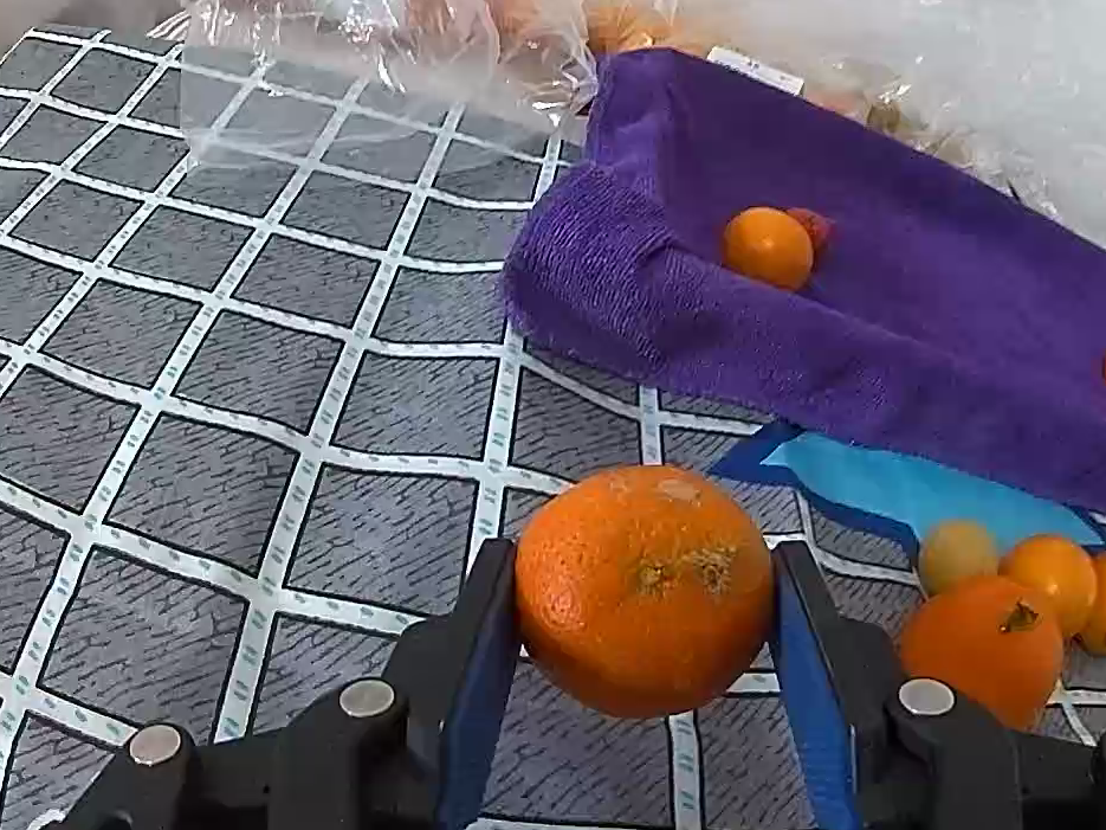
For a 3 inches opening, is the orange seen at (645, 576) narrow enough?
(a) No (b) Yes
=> b
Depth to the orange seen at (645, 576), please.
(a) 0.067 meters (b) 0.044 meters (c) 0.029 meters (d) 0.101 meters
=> d
